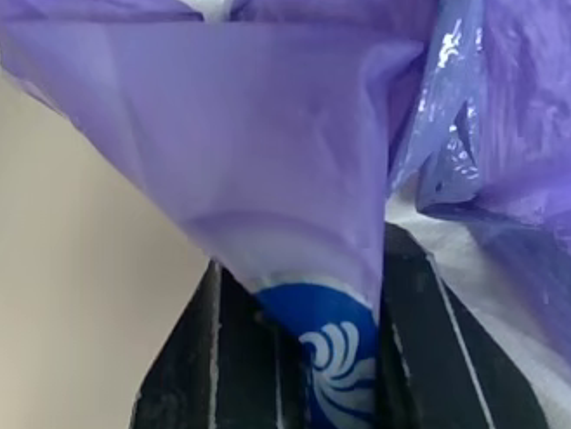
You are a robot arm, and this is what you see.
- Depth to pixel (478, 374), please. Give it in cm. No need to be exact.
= 7
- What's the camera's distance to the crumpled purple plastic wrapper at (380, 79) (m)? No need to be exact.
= 0.07
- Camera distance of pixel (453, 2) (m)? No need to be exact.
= 0.09
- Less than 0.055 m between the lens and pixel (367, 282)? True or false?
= False
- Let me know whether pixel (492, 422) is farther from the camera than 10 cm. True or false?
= False
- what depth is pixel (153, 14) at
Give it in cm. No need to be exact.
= 9
